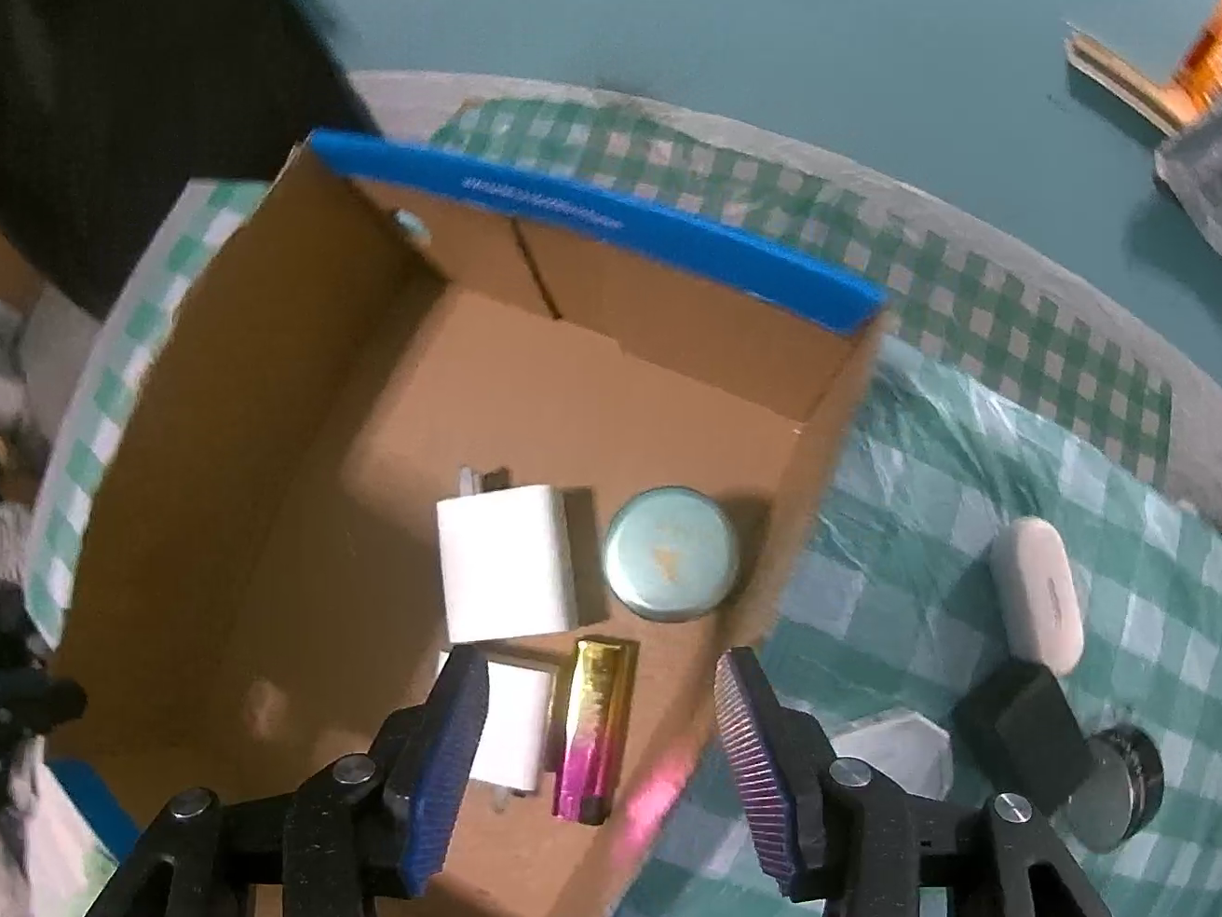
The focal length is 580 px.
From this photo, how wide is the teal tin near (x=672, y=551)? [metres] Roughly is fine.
0.04 m.

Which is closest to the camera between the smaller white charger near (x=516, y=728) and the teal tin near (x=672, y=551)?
The teal tin.

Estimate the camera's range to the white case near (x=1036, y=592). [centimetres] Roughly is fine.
19 cm.

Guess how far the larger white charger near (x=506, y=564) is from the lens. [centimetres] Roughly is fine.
22 cm.

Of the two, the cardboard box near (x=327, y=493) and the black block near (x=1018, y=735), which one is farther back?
The cardboard box.

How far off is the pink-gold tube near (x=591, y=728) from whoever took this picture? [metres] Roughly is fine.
0.22 m.

